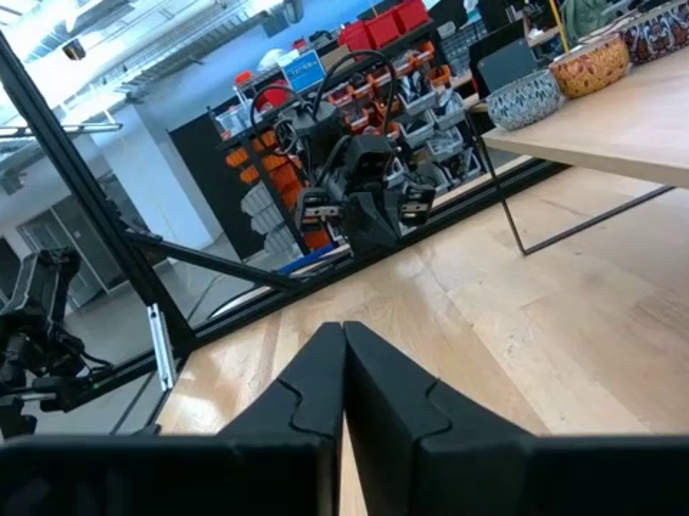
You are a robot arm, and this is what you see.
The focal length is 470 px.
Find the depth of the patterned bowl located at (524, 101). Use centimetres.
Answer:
41.9
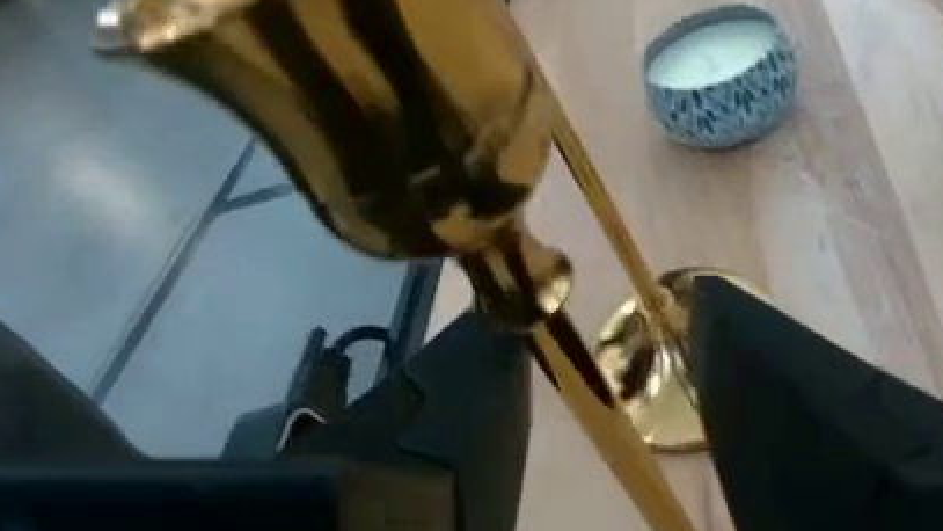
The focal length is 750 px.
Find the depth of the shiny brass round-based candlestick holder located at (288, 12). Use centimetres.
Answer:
6.6
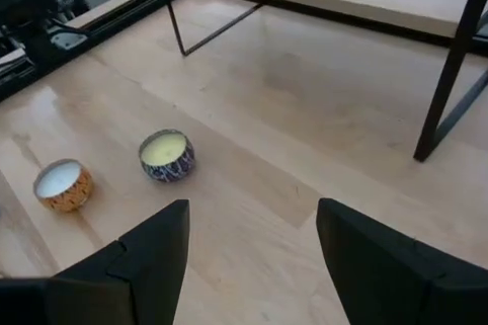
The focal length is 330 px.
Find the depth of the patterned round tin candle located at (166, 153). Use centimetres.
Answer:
37.7
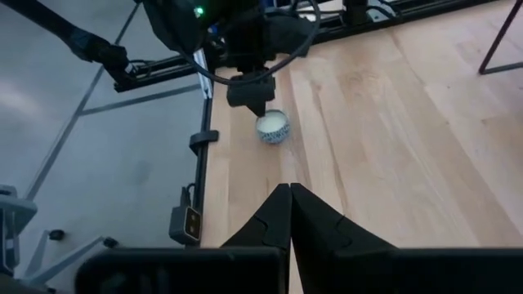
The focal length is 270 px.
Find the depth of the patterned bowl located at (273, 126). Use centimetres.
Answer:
46.7
